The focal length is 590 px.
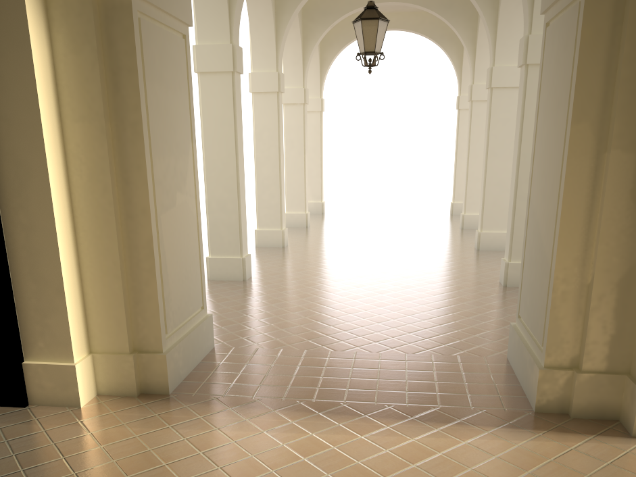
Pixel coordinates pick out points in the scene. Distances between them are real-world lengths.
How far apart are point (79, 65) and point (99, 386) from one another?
9.63ft

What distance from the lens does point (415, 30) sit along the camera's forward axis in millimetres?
20979

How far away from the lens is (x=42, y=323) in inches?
213

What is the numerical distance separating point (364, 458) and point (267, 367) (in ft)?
7.35

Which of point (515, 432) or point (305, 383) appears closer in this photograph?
point (515, 432)

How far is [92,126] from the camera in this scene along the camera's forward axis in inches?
211

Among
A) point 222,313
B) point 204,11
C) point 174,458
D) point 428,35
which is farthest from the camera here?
point 428,35

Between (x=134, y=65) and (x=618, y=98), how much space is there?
3953 millimetres

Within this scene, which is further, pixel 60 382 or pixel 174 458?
pixel 60 382

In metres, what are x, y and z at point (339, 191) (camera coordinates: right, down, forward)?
(1.20, -2.54, 33.60)

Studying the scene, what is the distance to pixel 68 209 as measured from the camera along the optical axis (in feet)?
17.9

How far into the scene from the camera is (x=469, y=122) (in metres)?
17.5

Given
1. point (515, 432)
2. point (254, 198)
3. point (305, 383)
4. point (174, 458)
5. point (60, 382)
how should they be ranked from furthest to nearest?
point (254, 198) → point (305, 383) → point (60, 382) → point (515, 432) → point (174, 458)

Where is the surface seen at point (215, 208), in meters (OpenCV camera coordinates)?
(-1.84, -0.52, 10.82)

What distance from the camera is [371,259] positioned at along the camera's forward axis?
42.7 feet

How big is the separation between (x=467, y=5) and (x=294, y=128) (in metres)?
5.69

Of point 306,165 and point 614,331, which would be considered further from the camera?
point 306,165

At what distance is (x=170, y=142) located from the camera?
6056 mm

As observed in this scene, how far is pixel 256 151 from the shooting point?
1446cm

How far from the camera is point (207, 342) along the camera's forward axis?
22.7ft

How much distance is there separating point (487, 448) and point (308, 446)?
4.76ft

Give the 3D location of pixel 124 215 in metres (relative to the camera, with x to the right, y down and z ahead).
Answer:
(-1.79, -0.20, 5.56)

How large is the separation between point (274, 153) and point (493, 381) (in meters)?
9.52
